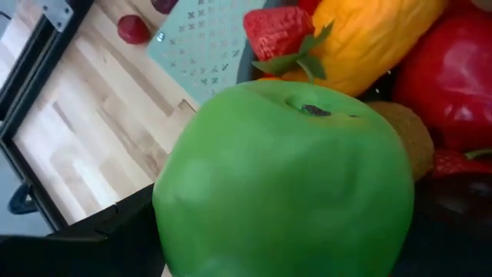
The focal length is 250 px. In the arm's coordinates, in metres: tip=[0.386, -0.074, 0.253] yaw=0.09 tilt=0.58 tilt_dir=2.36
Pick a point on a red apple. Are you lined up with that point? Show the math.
Red apple: at (453, 77)
Where the gripper would land: (271, 184)
Gap right in the picture ~ 0.079 m
Gap up in the picture ~ 0.049 m
Picture right, in the arm's axes = (cos(yaw), sin(yaw)) = (cos(0.09), sin(0.09)) = (0.996, 0.090)
Picture up, in the arm's axes = (-sin(yaw), cos(yaw)) = (-0.090, 0.996)
Move = gap right * picture right + gap up * picture up = 0.079 * (0.996, 0.090) + 0.049 * (-0.090, 0.996) = (0.074, 0.056) m
Target = tip + move = (0.386, -0.074) + (0.074, 0.056) = (0.460, -0.018) m
Length of the move = sqrt(0.074**2 + 0.056**2) = 0.093 m
Lined up (within 0.02 m)? 0.093 >= 0.02, so no
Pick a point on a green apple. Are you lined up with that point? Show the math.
Green apple: at (284, 177)
Where the gripper would land: (271, 184)
Gap right in the picture ~ 0.018 m
Gap up in the picture ~ 0.006 m
Picture right, in the arm's axes = (cos(yaw), sin(yaw)) = (cos(0.09), sin(0.09)) = (0.996, 0.090)
Picture up, in the arm's axes = (-sin(yaw), cos(yaw)) = (-0.090, 0.996)
Move = gap right * picture right + gap up * picture up = 0.018 * (0.996, 0.090) + 0.006 * (-0.090, 0.996) = (0.017, 0.008) m
Target = tip + move = (0.386, -0.074) + (0.017, 0.008) = (0.403, -0.066) m
Length of the move = sqrt(0.017**2 + 0.008**2) = 0.019 m
Lined up (within 0.02 m)? 0.019 < 0.02, so yes
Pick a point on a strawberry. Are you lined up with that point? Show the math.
Strawberry: at (280, 30)
Where the gripper would land: (271, 184)
Gap right in the picture ~ 0.006 m
Gap up in the picture ~ 0.068 m
Picture right, in the arm's axes = (cos(yaw), sin(yaw)) = (cos(0.09), sin(0.09)) = (0.996, 0.090)
Picture up, in the arm's axes = (-sin(yaw), cos(yaw)) = (-0.090, 0.996)
Move = gap right * picture right + gap up * picture up = 0.006 * (0.996, 0.090) + 0.068 * (-0.090, 0.996) = (0.000, 0.068) m
Target = tip + move = (0.386, -0.074) + (0.000, 0.068) = (0.386, -0.006) m
Length of the move = sqrt(0.000**2 + 0.068**2) = 0.068 m
Lined up (within 0.02 m)? 0.068 >= 0.02, so no
